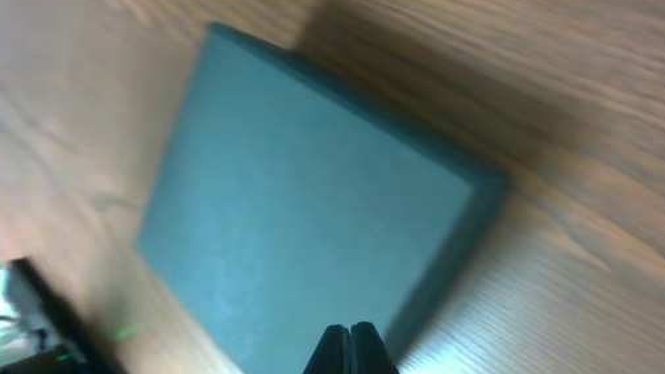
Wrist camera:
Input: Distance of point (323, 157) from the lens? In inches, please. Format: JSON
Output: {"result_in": 9.0}
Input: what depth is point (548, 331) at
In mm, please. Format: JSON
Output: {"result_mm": 247}
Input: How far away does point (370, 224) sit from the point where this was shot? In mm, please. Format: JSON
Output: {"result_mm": 213}
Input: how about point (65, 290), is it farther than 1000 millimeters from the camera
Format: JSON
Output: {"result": false}
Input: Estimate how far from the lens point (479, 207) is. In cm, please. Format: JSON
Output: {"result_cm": 21.1}
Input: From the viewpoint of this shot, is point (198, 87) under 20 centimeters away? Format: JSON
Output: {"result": false}
